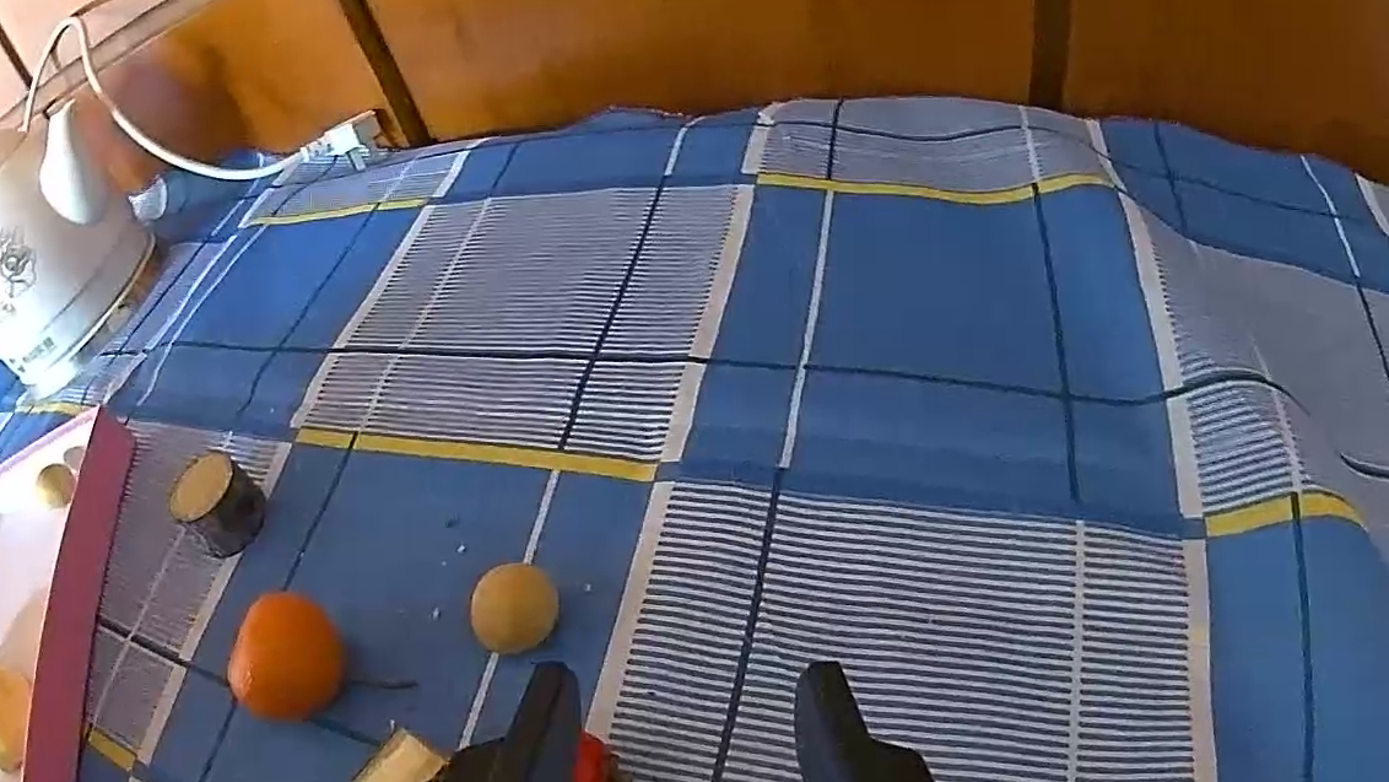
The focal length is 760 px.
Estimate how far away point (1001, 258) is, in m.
0.269
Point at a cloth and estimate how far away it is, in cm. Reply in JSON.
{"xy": [1070, 422], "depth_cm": 22.5}
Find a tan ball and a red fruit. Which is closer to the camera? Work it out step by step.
Tan ball: at (515, 605), depth ≈ 21.0 cm
Red fruit: at (595, 778), depth ≈ 17.5 cm
Comparison: 17.5 < 21.0
Closer to the camera: red fruit
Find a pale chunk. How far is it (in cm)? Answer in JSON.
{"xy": [395, 771], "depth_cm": 17.5}
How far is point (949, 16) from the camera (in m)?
0.308
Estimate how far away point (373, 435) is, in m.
0.283
